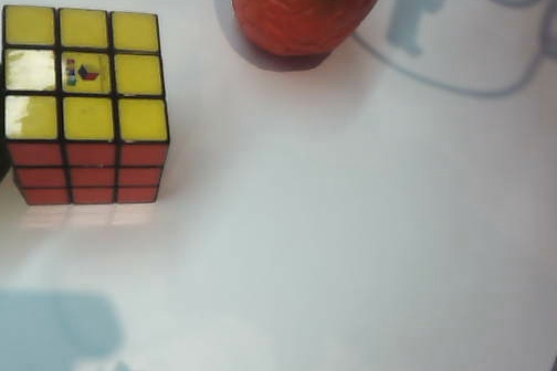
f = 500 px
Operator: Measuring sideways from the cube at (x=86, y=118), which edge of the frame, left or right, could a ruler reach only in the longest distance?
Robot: Right.
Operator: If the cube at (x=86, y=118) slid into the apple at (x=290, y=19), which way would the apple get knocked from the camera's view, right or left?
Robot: Right.
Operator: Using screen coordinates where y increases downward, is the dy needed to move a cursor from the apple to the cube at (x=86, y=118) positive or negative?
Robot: Positive.
